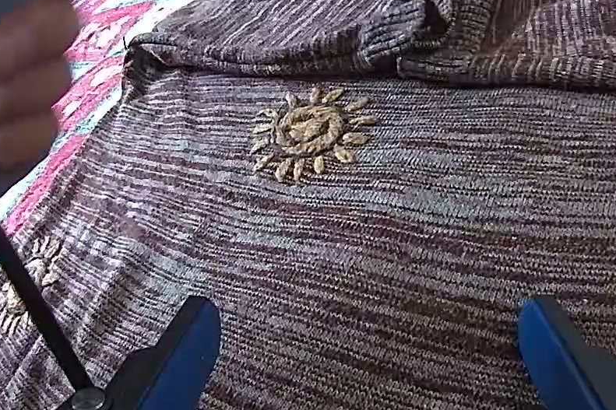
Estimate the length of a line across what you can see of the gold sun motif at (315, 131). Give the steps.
True size ≈ 5.3 cm
Opposite edges: (249, 153), (371, 114)
Size in the image = √((371 - 249)² + (153 - 114)²) = 128 px
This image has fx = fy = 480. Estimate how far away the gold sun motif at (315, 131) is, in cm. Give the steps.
Distance = focal length · true size / size in the image = 480 · 5.3 / 128 = 19.9 cm
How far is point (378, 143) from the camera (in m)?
0.173
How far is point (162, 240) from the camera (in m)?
0.173
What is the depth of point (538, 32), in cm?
18.3
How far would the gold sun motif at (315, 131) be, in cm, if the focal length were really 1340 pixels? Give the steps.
Distance = focal length · true size / size in the image = 1340 · 5.3 / 128 = 55.5 cm
